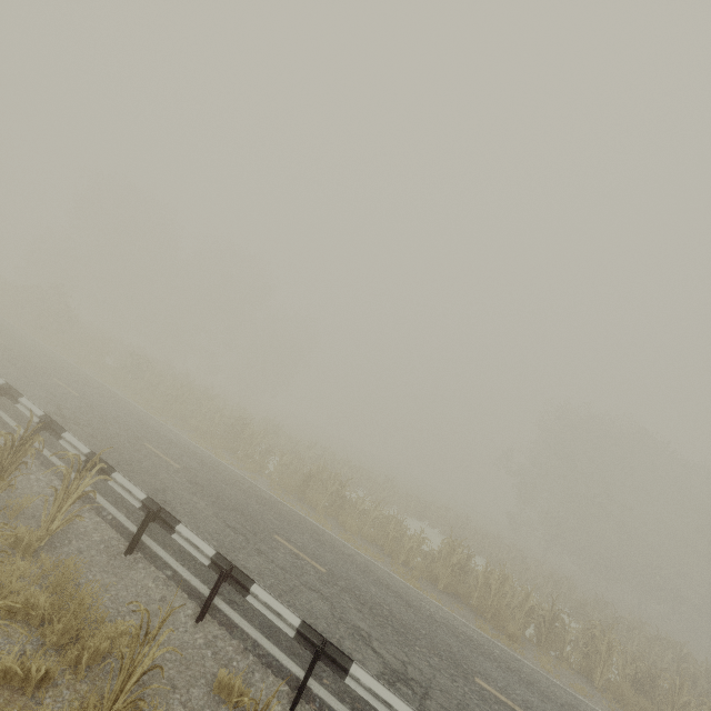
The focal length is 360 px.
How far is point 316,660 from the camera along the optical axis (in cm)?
528

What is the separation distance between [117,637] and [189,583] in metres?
1.77

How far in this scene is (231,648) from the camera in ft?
18.9

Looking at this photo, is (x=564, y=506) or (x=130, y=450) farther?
(x=564, y=506)

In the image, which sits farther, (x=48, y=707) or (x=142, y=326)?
(x=142, y=326)

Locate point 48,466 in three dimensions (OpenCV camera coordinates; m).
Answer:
(-7.15, 2.57, 8.27)

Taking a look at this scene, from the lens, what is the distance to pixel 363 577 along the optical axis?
10.5 metres

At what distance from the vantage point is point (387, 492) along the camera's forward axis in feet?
86.7

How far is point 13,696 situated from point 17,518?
11.6 ft

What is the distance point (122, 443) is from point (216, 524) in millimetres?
4693

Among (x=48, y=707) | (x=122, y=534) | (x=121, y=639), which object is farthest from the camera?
(x=122, y=534)

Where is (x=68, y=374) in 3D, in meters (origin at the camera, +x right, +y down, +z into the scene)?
(-13.14, 0.89, 16.27)

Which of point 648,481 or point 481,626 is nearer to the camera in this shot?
point 481,626

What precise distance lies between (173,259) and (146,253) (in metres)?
3.72

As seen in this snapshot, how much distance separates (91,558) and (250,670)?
3351 mm

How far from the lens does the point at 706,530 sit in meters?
33.4

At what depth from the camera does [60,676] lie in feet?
13.6

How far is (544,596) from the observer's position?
70.2 ft

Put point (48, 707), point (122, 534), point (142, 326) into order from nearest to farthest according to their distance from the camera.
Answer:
1. point (48, 707)
2. point (122, 534)
3. point (142, 326)
